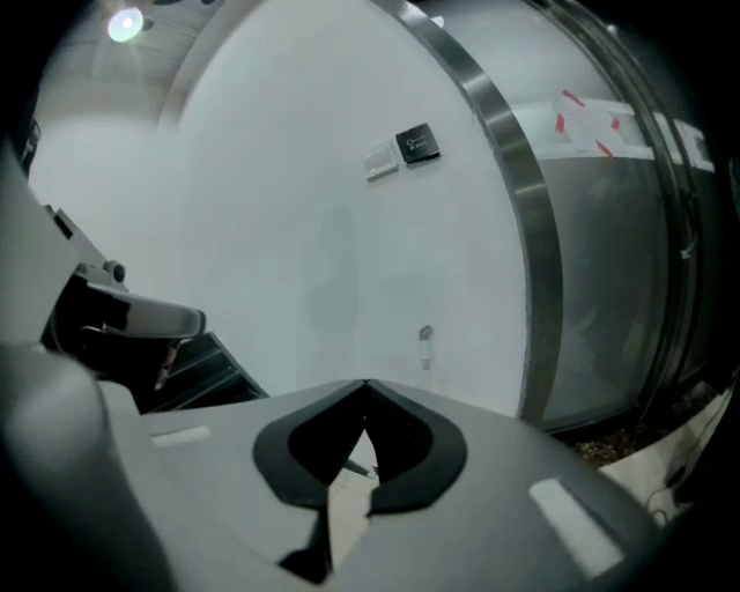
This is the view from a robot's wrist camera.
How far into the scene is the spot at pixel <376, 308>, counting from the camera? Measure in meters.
Around 0.479 meters

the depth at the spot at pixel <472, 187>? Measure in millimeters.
Around 316 millimeters

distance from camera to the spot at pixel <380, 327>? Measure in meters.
Around 0.487 meters

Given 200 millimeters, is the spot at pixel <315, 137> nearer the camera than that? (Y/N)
N

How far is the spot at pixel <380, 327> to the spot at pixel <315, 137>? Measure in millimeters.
Around 631 millimeters

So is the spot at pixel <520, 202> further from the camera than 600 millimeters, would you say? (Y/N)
N

